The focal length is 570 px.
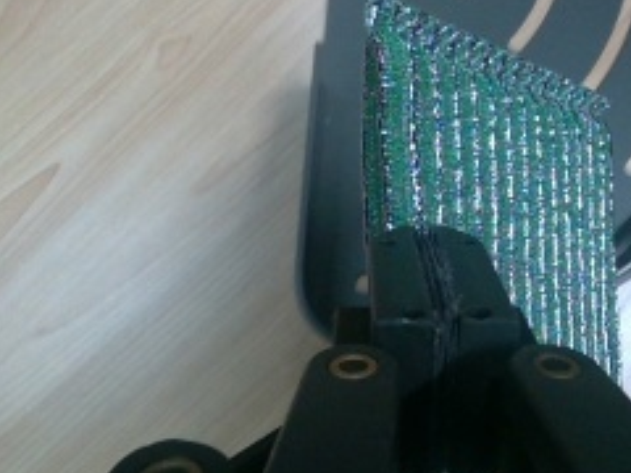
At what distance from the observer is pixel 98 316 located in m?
0.254

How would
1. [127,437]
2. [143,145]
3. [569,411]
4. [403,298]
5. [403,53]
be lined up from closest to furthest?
[569,411]
[403,298]
[403,53]
[127,437]
[143,145]

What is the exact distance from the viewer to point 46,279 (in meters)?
0.258

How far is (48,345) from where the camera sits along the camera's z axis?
253 mm

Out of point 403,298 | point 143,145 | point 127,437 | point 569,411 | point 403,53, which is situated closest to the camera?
point 569,411

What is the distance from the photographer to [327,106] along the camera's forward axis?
267 millimetres

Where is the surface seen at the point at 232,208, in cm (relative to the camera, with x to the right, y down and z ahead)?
(-3.6, -1.2, 26.1)

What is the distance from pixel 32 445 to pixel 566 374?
241mm

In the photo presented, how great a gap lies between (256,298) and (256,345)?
2.1 cm

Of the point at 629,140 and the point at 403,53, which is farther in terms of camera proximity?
the point at 629,140

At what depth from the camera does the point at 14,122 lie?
27.2 centimetres

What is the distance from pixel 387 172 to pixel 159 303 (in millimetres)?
160

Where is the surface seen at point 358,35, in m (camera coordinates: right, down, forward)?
(0.021, -0.095, 0.273)

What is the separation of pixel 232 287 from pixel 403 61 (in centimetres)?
14.9

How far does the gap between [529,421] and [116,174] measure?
23.6 centimetres

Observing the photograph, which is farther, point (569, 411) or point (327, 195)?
point (327, 195)

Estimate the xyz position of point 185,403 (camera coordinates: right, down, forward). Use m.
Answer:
(-0.055, 0.071, 0.246)

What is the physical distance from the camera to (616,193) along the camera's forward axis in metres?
0.252

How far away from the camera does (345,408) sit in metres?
0.065

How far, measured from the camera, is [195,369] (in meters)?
0.249

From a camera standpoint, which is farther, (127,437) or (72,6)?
(72,6)

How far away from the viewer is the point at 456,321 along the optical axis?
7.9cm

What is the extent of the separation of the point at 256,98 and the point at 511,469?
0.225 metres
